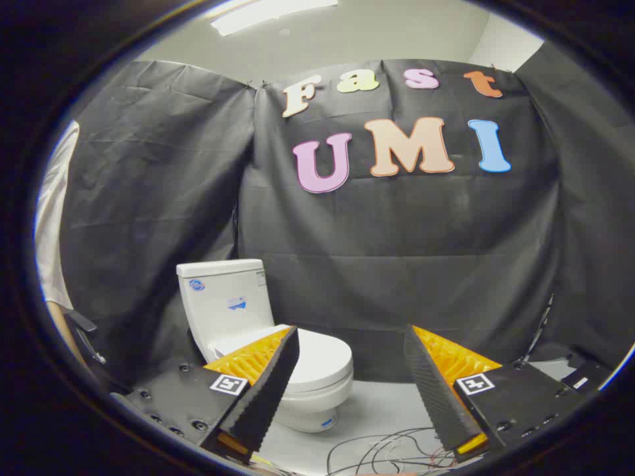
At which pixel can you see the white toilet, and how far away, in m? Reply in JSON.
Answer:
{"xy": [260, 330], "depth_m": 0.806}

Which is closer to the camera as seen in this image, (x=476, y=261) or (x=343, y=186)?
(x=476, y=261)

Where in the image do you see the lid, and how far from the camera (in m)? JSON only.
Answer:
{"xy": [320, 357], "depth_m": 0.493}

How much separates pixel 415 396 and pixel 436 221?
0.866m

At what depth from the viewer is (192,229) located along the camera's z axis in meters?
0.885

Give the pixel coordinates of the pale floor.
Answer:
(380, 410)

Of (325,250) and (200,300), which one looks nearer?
(200,300)

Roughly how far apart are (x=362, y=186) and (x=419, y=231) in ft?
1.024

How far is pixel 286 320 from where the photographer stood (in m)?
1.012

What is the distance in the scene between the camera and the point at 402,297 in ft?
2.581

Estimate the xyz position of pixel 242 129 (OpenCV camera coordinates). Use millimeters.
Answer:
(-470, -715, 1068)

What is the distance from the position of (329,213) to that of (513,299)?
89.9 centimetres

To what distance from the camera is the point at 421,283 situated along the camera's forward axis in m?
0.760

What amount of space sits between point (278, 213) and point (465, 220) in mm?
831

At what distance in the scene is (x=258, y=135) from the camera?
42.88 inches

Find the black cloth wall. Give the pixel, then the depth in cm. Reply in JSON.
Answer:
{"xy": [393, 264], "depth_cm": 80.8}

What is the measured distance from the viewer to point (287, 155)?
102.9 centimetres

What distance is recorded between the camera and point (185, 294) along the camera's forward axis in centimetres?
59.2

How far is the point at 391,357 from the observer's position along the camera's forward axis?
0.791m

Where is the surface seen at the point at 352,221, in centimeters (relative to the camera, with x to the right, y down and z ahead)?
(14.4, -8.0, 88.0)
